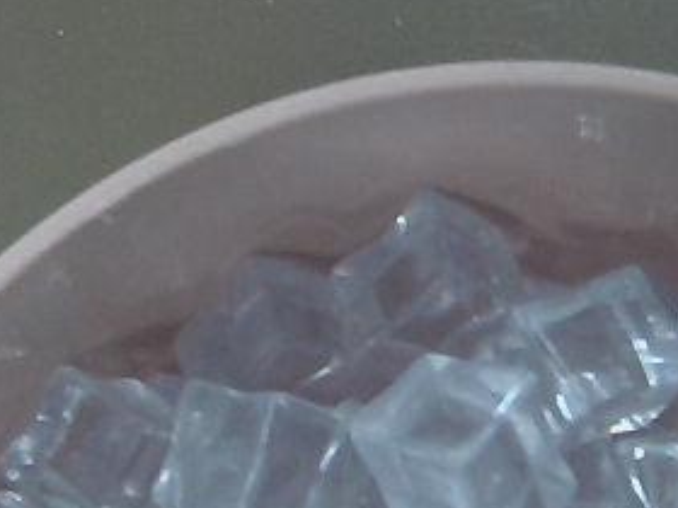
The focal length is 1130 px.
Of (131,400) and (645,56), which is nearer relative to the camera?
(131,400)

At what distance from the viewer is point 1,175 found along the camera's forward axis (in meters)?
0.24

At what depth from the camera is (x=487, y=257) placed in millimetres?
170

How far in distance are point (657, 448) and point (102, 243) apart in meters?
0.09

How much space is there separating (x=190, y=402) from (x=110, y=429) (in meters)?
0.01

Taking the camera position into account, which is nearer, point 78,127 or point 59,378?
point 59,378

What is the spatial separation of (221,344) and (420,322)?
0.099 feet

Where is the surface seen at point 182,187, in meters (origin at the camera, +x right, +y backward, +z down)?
(-0.020, -0.146, -0.009)

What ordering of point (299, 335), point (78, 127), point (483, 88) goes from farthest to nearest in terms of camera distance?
1. point (78, 127)
2. point (299, 335)
3. point (483, 88)

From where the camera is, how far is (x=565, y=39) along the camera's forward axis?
0.26 m

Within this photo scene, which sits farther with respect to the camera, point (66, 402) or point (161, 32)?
point (161, 32)

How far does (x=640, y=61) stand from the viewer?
25.5 centimetres

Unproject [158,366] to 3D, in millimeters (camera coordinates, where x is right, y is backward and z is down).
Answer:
(-28, -173, 17)

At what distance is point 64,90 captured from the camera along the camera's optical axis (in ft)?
0.81

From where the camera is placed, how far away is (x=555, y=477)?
16.7 centimetres

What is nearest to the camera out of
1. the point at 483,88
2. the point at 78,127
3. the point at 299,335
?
the point at 483,88

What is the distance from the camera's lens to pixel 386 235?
172 mm

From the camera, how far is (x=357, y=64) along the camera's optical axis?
0.25 metres

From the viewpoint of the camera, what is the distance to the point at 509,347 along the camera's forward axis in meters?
0.17

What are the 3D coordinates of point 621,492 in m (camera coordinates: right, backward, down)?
(0.041, -0.167, 0.035)

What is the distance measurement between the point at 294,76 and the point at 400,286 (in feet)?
0.31

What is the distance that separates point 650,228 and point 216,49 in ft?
0.39

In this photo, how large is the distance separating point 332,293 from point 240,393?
0.070 feet
